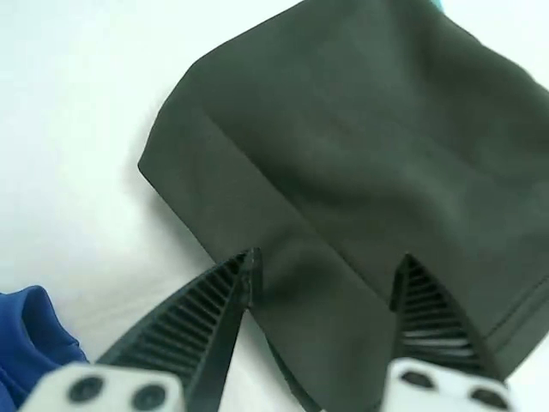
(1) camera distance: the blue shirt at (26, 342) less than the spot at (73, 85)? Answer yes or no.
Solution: Yes.
